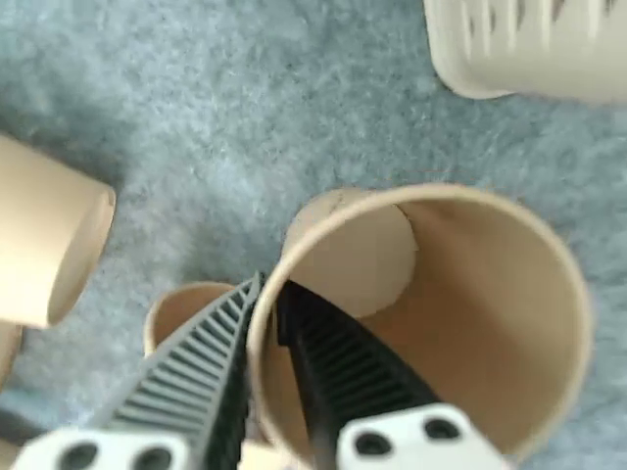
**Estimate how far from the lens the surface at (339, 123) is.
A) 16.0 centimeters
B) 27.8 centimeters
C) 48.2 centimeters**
A

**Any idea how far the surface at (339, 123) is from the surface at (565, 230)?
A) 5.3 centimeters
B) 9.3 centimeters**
B

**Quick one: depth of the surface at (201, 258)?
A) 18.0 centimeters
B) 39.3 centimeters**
A

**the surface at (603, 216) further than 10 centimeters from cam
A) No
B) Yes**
B

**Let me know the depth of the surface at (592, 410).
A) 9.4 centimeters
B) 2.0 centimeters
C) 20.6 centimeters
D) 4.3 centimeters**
C

